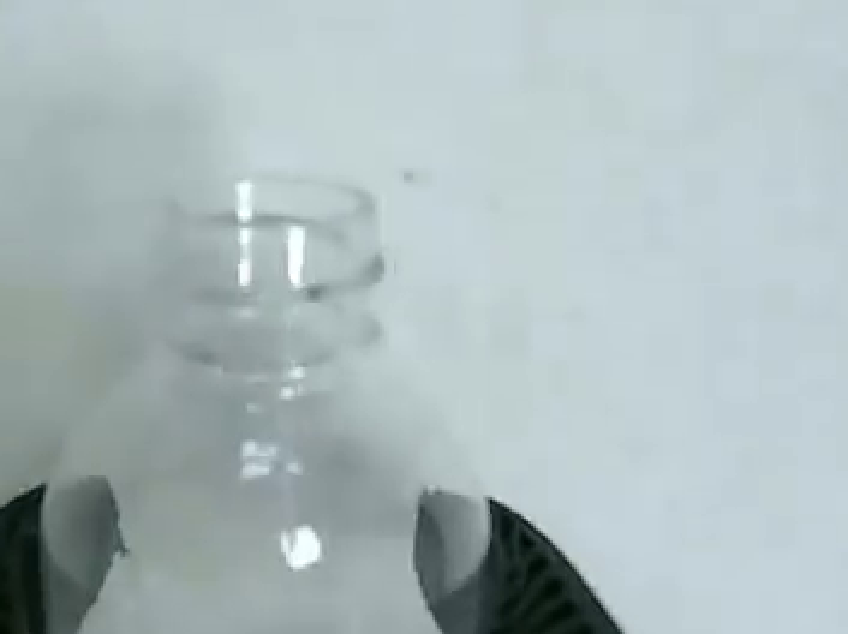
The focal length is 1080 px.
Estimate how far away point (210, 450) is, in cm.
12.6
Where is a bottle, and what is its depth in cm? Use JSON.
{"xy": [267, 519], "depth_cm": 12.7}
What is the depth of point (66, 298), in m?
0.12
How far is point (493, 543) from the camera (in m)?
0.12
